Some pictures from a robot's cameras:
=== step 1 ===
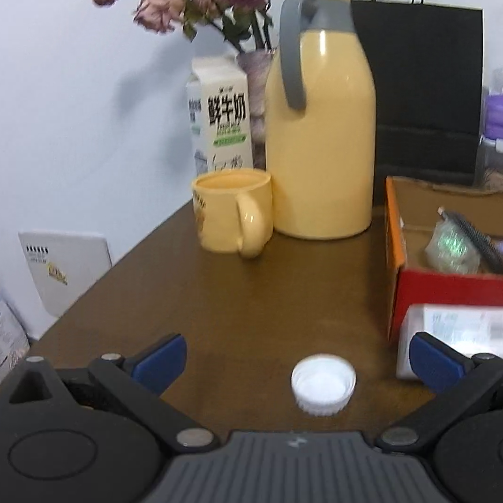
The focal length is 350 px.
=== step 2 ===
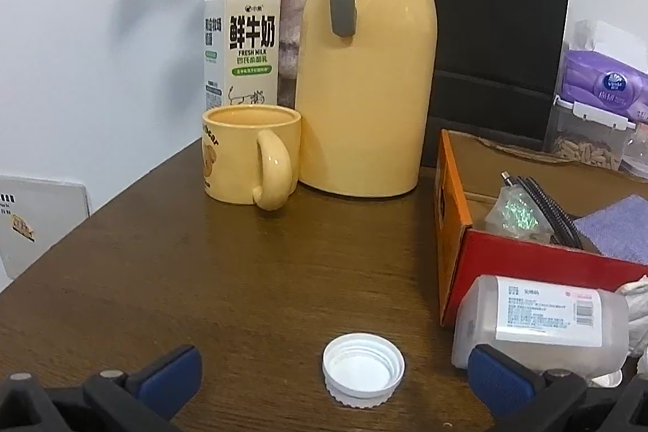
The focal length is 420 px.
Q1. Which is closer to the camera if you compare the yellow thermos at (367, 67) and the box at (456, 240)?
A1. box

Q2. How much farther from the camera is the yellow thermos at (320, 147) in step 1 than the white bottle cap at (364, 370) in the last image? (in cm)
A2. 18.1

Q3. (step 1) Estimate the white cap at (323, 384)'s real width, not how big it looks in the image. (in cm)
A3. 4.0

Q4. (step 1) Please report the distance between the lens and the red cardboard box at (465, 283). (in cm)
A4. 21.4

